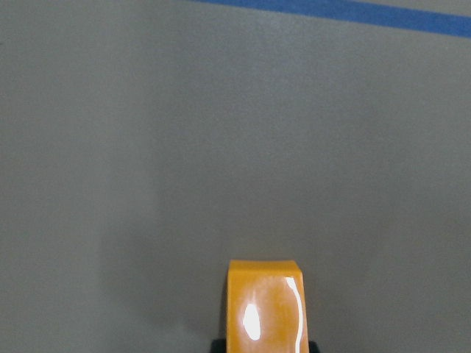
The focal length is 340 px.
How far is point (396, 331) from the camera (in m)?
0.162
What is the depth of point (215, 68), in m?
0.164
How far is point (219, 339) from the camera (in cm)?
16.1
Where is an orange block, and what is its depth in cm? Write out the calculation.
Pixel: (266, 290)
Edge pixels: (227, 306), (305, 306)
Apparent size = 305 - 227 = 78 px
Real size ≈ 3.1 cm
Depth = focal length · real size / apparent size = 340 · 3.1 / 78 = 13.5 cm
